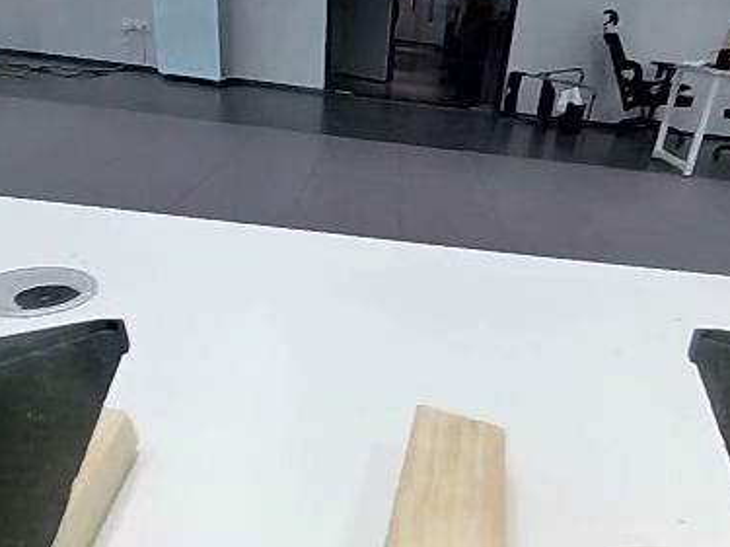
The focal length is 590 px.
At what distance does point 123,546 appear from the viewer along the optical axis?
192 mm

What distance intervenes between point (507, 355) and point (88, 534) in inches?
8.37

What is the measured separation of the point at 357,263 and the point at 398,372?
0.144m

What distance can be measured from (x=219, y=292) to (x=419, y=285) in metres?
0.129

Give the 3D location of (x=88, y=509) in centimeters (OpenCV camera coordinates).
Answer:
(-8.6, 7.4, 19.0)

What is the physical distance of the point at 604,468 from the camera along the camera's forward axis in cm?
23.6

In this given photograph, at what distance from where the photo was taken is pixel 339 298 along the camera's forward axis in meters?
0.367

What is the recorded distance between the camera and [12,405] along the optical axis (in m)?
0.073

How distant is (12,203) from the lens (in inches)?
18.56

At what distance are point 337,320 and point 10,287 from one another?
0.180m

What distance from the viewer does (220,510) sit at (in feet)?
0.675

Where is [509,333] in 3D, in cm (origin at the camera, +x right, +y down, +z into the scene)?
(8.6, 3.6, 34.3)

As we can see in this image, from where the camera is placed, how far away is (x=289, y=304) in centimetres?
35.6

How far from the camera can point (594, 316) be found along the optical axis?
1.222ft

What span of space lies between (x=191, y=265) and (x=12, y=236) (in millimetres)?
122

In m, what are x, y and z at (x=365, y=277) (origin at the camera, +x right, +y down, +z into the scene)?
(0.000, 0.003, 0.403)

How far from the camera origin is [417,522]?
0.582 ft
